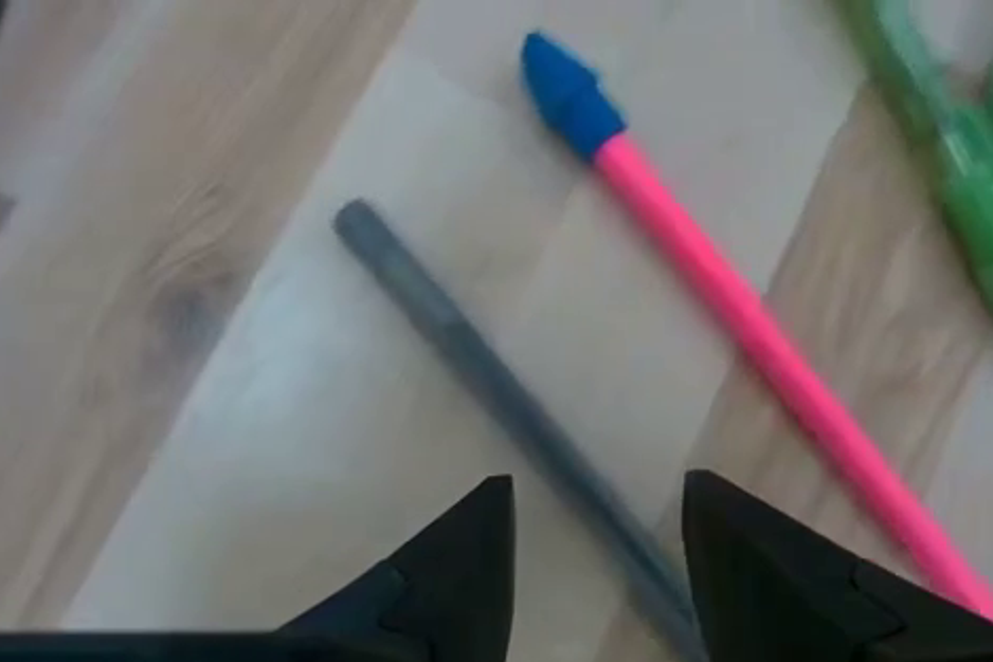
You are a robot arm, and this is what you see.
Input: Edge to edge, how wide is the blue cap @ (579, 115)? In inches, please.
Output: Around 0.5 in
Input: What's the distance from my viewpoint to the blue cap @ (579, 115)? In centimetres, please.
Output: Around 12.7 cm
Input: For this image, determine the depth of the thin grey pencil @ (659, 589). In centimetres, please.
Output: Around 12.6 cm
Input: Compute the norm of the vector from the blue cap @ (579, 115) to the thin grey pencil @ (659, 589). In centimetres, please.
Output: Around 8.9 cm
